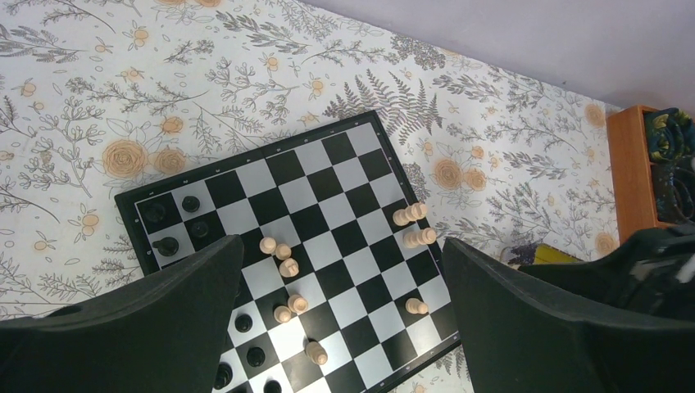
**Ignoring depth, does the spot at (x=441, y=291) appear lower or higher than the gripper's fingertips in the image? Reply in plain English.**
The spot at (x=441, y=291) is lower in the image.

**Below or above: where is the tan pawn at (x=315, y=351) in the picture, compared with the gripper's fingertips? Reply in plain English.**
The tan pawn at (x=315, y=351) appears below the gripper's fingertips in the picture.

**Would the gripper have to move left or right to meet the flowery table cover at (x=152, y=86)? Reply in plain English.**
Measured against the claw, the flowery table cover at (x=152, y=86) lies left.

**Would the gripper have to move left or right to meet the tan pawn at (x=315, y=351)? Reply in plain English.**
Measured against the claw, the tan pawn at (x=315, y=351) lies left.

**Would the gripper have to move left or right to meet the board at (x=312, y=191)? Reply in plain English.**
Measured against the claw, the board at (x=312, y=191) lies left.

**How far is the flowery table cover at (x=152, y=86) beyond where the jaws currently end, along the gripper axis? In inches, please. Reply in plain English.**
Measured along the approach axis, the fingertips are short of the flowery table cover at (x=152, y=86) by 9.6 in.

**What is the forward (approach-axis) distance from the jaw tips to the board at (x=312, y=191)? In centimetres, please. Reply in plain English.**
Along the gripper's pointing direction, the board at (x=312, y=191) lies ahead of the fingertips by 16.4 cm.

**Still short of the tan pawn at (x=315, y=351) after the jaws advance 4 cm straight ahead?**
no

